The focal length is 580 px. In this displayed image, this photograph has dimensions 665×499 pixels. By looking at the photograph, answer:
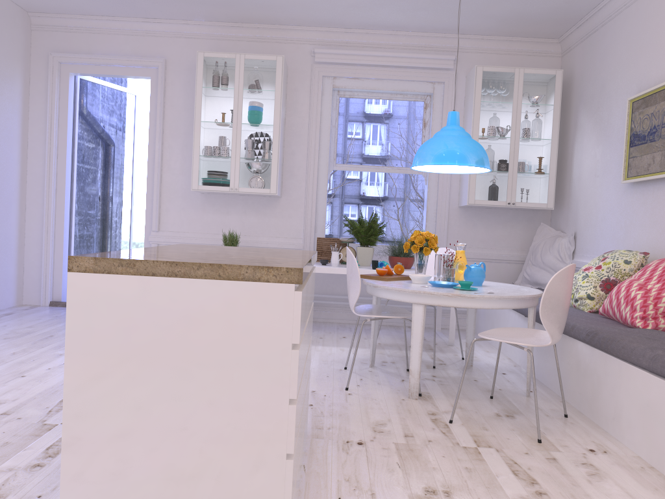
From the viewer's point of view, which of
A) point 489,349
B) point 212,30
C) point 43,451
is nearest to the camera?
point 43,451

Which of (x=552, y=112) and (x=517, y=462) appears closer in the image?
(x=517, y=462)

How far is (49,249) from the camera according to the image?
5863 millimetres

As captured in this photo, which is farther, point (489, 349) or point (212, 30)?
point (212, 30)

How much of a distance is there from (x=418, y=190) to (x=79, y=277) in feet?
25.9

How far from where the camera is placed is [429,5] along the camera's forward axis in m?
5.02

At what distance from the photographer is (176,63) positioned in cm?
580

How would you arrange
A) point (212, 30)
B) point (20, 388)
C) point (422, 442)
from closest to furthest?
point (422, 442)
point (20, 388)
point (212, 30)

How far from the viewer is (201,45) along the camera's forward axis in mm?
5792

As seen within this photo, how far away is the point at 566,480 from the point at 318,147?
13.7 feet

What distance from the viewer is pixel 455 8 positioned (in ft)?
16.6

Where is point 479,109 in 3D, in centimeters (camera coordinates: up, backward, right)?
(131, -540, 138)

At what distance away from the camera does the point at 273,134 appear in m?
5.43

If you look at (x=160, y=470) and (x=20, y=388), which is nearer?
(x=160, y=470)

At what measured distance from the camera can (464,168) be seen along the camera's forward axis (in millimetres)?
4309

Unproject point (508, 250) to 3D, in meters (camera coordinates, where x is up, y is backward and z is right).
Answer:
(-0.01, -5.84, 1.78)

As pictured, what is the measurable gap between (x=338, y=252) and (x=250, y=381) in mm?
3414

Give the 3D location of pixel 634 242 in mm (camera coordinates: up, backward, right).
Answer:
(54, -4175, 2191)

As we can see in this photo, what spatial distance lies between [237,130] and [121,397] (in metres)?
4.13

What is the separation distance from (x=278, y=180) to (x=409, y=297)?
8.51 ft

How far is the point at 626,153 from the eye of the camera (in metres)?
4.24

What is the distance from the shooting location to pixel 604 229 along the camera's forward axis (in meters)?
4.65

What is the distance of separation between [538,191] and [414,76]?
168 centimetres
